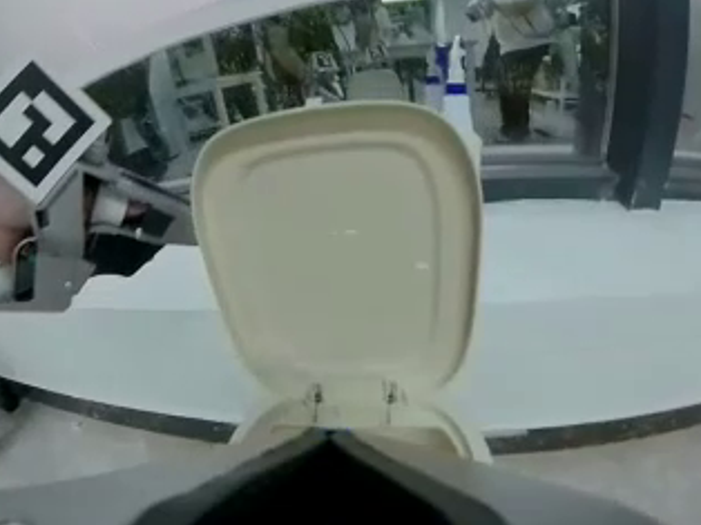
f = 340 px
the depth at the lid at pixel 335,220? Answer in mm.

218 mm

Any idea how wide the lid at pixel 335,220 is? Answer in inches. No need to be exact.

7 in

